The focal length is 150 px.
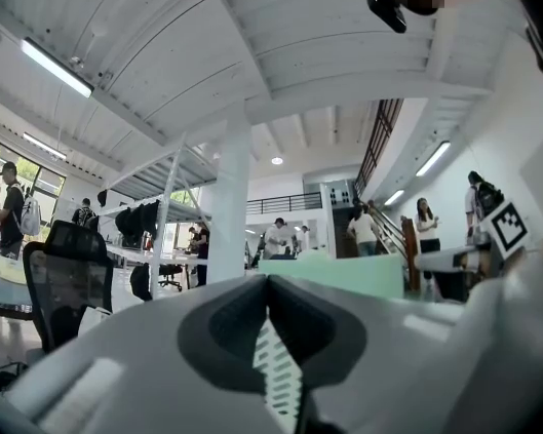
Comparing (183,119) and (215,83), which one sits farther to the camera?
(183,119)

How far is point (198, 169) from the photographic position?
1.399 meters

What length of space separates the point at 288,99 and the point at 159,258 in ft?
6.265

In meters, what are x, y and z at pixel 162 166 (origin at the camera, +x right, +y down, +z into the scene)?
(-1.075, -0.477, 1.273)

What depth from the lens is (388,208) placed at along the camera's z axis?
16.021 ft

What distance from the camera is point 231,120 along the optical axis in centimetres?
156.6

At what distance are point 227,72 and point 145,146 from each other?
223.0 centimetres

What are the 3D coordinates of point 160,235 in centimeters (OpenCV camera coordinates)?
(-70.6, 13.4, 86.3)

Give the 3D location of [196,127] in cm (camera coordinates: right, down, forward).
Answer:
(-104.9, -123.6, 180.5)

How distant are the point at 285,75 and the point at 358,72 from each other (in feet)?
2.809

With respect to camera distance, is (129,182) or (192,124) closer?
(129,182)

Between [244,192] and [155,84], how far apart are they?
1.787m

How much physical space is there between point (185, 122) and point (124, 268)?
2.549 meters

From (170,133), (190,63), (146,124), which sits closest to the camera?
(190,63)

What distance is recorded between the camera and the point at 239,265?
1276 mm

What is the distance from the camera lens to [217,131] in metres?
1.789

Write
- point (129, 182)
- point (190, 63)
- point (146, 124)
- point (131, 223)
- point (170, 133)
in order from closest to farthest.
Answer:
point (131, 223) → point (190, 63) → point (129, 182) → point (146, 124) → point (170, 133)

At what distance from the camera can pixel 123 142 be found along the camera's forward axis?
202.4 cm

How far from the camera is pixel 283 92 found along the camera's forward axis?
1453mm

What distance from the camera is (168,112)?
1634 mm

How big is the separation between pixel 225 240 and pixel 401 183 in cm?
487.7

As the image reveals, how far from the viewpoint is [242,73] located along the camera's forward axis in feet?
4.133

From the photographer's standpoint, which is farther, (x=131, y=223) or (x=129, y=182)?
(x=129, y=182)
